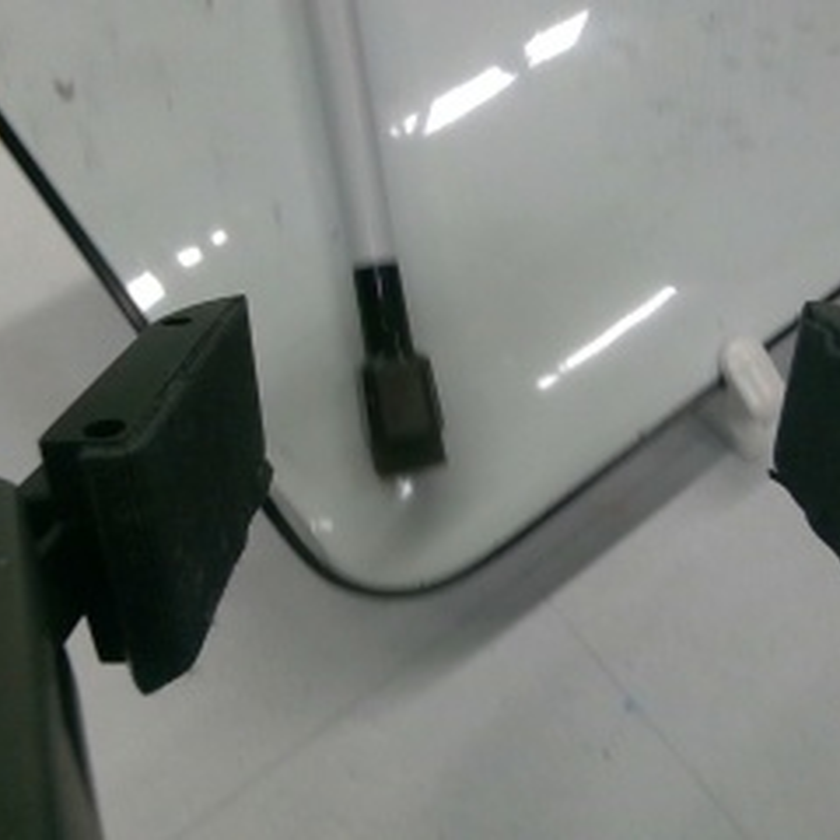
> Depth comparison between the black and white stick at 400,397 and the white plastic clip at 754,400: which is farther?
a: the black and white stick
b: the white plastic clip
b
